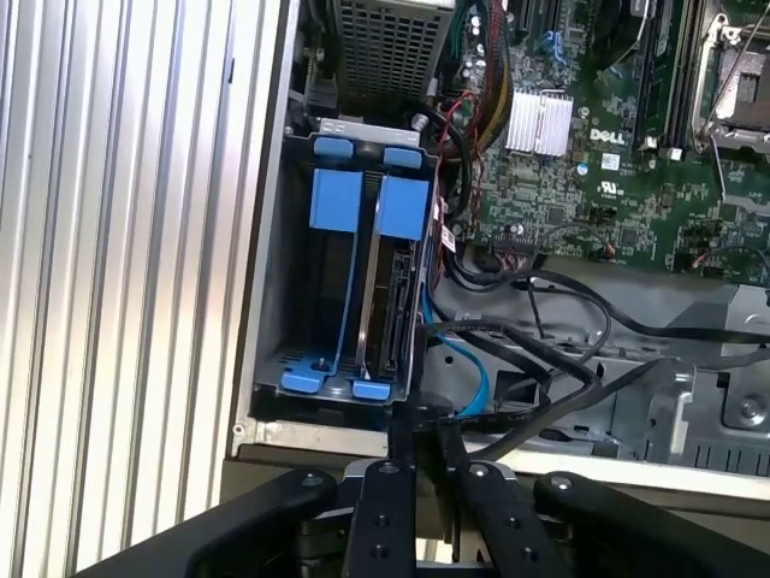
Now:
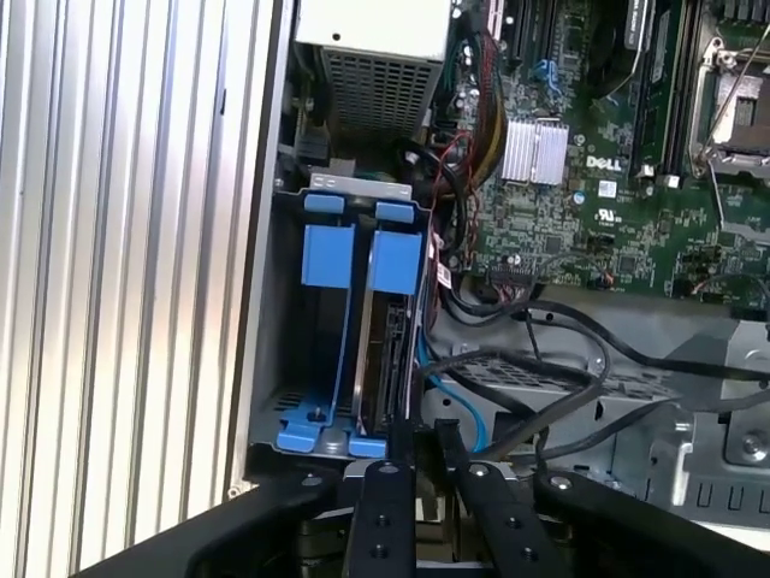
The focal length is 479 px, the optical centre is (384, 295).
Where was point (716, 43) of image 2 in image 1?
[720, 20]
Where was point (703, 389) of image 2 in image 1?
[702, 353]
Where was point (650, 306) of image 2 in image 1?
[651, 280]
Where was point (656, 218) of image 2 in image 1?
[658, 192]
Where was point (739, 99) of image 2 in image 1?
[742, 75]
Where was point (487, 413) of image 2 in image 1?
[490, 368]
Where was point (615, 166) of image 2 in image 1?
[618, 139]
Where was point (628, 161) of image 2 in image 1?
[631, 135]
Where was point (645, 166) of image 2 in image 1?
[648, 138]
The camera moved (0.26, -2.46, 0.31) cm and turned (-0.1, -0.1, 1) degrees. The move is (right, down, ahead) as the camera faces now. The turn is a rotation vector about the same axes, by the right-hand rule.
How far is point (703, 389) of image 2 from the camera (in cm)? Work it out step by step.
Match in image 1: (702, 353)
Lens distortion: small
Corrected for the turn = (702, 353) rotated by (0.1, 0.1, -1) degrees = (704, 347)
Disparity in y = 347 - 389 = -42 px
Pixels from centre = 347 - 295 = 52 px
Depth = (focal length · move down - pixels from centre · move ahead) / disparity = (479 · (-2.46) - 52 · 0.31) / (-42) = (-1178.34 - 16.12) / (-42) = -1194.46 / (-42) = 28.4 cm
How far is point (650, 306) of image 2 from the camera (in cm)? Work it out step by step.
Match in image 1: (651, 280)
Lens distortion: small
Corrected for the turn = (651, 280) rotated by (0.1, 0.1, -1) degrees = (652, 274)
Disparity in y = 274 - 306 = -32 px
Pixels from centre = 274 - 295 = -21 px
Depth = (focal length · move down - pixels from centre · move ahead) / disparity = (479 · (-2.46) - (-21) · 0.31) / (-32) = (-1178.34 - (-6.51)) / (-32) = -1171.83 / (-32) = 36.6 cm
